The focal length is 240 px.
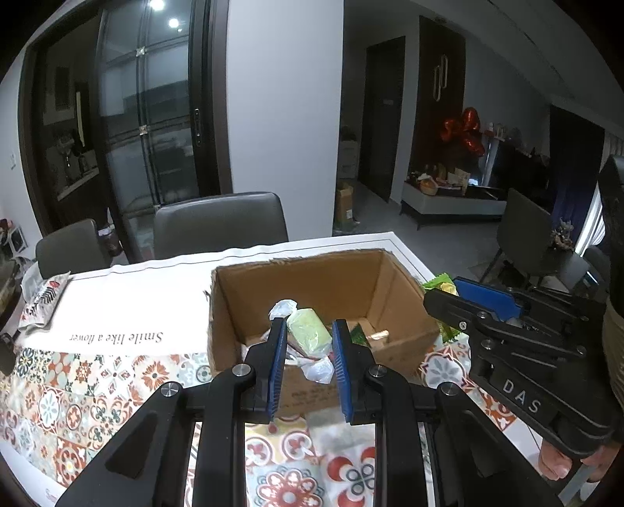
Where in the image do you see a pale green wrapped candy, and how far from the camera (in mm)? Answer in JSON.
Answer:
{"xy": [308, 335], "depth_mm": 124}

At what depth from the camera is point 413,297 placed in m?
0.269

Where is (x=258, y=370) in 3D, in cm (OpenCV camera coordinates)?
(-1.9, 3.9, 8.3)

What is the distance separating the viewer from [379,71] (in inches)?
87.07

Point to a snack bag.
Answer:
(41, 300)

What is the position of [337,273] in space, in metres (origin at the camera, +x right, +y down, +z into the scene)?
(0.039, 0.011, 0.327)

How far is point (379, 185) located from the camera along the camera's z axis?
290.8 cm

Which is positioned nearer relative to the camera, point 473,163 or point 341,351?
point 341,351

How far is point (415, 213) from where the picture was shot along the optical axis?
7.537ft

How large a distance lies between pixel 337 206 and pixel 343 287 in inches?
48.47

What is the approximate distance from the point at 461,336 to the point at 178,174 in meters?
1.486

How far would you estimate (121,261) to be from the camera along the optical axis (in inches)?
67.14

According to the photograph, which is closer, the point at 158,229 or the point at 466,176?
the point at 158,229

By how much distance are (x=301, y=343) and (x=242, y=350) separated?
0.846 ft

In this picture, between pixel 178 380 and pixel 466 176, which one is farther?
pixel 466 176

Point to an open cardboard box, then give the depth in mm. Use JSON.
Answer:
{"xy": [402, 343], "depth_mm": 202}

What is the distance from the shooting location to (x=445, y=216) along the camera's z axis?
2.333 m

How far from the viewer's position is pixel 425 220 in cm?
229.5

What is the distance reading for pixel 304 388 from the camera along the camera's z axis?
0.212m

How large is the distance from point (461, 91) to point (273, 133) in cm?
224.5
